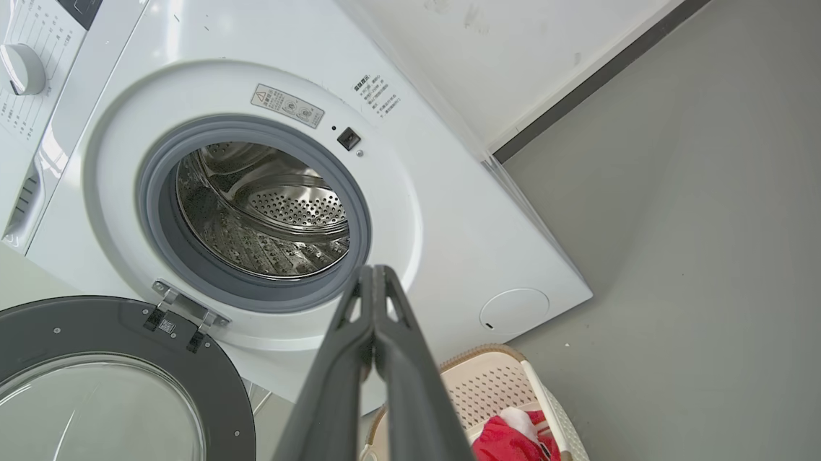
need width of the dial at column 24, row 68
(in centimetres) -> That'd be about 3.8 centimetres.
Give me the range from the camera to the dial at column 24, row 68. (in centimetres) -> Maybe 38.7 centimetres.
